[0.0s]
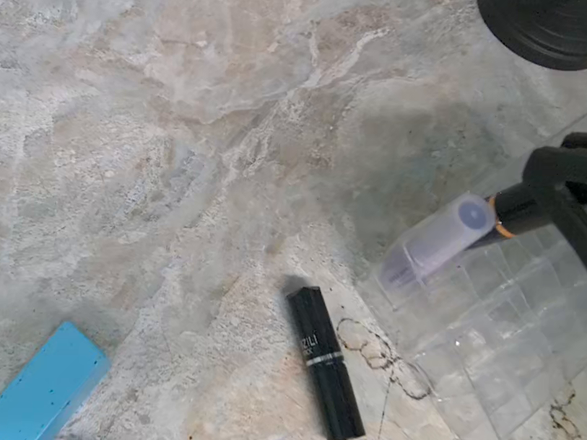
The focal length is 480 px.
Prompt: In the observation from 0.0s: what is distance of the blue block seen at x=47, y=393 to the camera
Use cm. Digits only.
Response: 22.0

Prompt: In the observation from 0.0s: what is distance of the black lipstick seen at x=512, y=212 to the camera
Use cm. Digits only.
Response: 24.2

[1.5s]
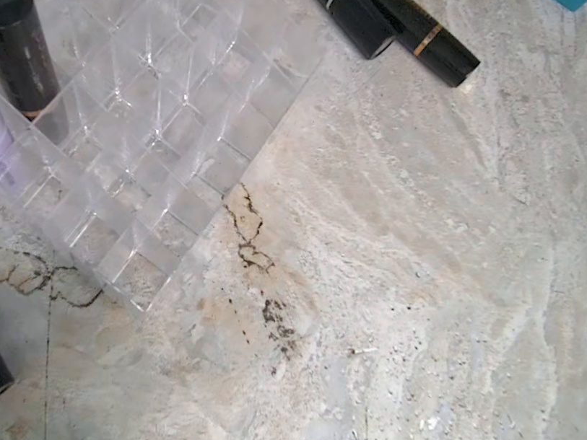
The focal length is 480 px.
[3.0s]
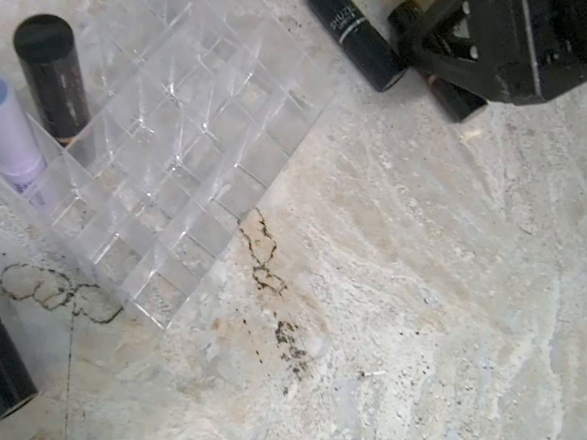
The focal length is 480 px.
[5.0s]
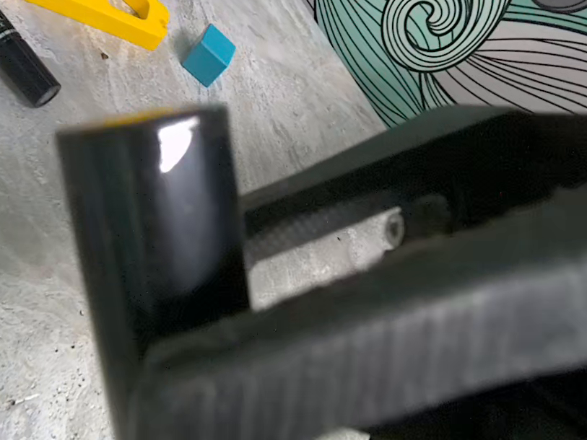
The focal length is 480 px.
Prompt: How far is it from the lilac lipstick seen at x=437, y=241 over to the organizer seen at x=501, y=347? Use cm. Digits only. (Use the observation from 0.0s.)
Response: 9.6

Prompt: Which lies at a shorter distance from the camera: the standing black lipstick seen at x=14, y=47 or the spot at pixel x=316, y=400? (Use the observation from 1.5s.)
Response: standing black lipstick seen at x=14, y=47

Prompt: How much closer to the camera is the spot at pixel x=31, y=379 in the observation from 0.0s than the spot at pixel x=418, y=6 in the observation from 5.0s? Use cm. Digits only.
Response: 39.8

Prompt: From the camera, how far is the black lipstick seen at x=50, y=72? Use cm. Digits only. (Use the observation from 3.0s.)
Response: 15.6

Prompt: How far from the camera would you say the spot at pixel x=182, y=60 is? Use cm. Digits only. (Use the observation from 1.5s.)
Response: 25.7

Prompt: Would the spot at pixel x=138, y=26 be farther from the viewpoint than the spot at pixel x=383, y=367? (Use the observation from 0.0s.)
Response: yes

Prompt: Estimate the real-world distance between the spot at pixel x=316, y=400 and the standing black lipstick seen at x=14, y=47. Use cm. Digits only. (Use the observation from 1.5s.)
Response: 18.8

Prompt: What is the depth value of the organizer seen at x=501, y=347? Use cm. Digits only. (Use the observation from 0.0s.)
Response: 31.5

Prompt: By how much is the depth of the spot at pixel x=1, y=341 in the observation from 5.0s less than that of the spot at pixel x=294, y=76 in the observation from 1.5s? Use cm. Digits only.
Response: 6.6

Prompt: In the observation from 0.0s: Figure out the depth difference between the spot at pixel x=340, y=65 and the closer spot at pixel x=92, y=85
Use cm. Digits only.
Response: 5.5

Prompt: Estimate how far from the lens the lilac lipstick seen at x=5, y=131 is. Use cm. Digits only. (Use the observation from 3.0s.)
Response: 14.7

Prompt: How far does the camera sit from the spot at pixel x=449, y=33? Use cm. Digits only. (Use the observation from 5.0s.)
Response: 61.9

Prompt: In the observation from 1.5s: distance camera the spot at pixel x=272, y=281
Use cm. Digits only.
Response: 24.3

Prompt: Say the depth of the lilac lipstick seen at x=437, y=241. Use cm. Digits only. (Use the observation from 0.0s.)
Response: 25.8

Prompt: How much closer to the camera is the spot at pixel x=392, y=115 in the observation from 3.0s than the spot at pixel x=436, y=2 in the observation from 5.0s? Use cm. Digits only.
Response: 30.0

